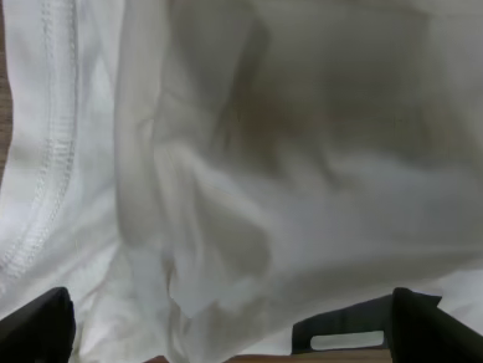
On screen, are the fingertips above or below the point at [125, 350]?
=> above
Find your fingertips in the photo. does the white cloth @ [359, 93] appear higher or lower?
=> higher
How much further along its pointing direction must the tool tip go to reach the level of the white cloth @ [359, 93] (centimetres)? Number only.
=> 8.1
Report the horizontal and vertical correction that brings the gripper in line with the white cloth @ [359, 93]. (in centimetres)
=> 4.9 right / 2.8 up
